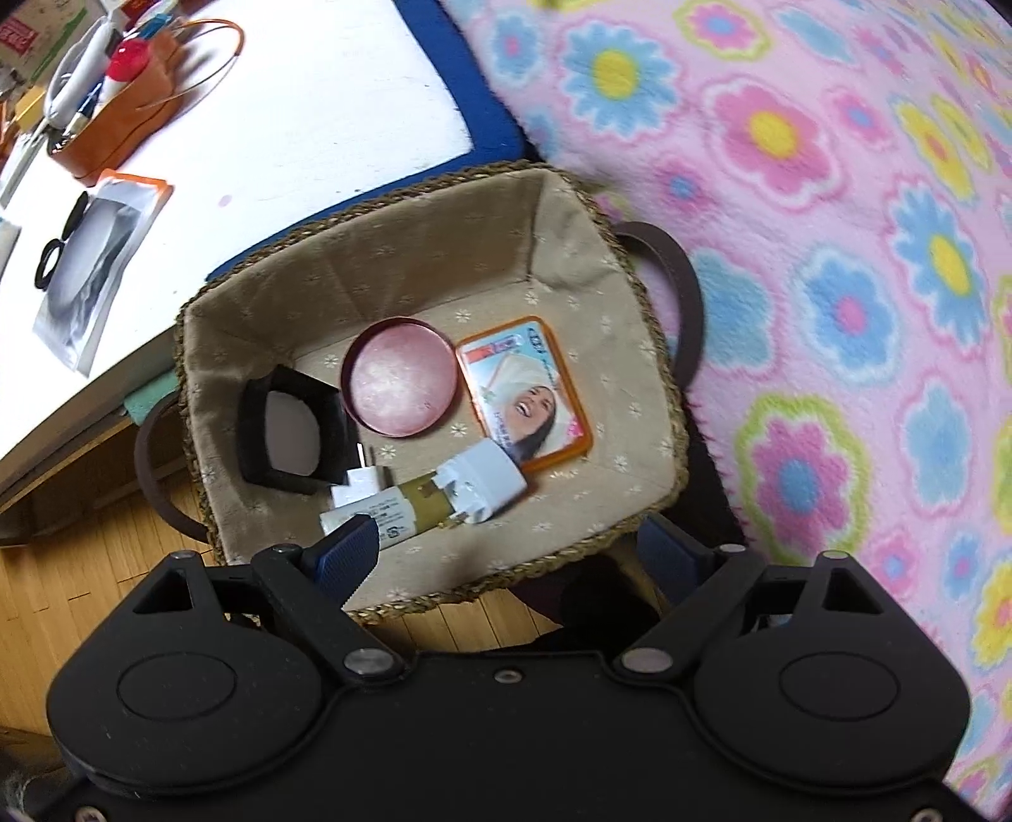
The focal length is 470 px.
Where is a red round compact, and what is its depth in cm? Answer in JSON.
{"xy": [398, 369], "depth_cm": 29.4}
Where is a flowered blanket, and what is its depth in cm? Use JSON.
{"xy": [820, 152], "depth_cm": 15.0}
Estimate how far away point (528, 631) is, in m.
0.493
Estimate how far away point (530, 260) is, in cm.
28.2
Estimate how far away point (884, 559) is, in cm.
14.8
